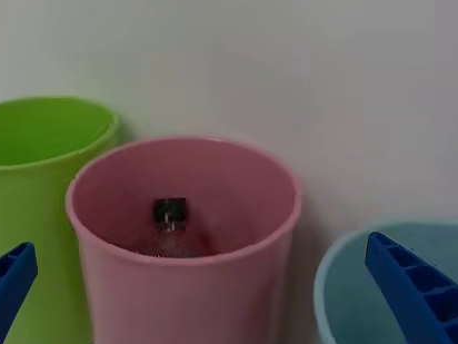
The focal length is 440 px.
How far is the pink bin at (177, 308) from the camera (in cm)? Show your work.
True span ≈ 13.5 cm
Endpoints: (93, 325), (281, 288)
Apparent span = sqrt((281 - 93)^2 + (325 - 288)^2) = 192 px
Depth = focal length * true span / apparent span = 440 * 13.5 / 192 = 30.9 cm
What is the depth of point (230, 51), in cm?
35.4
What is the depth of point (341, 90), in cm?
31.0
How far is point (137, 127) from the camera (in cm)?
45.1
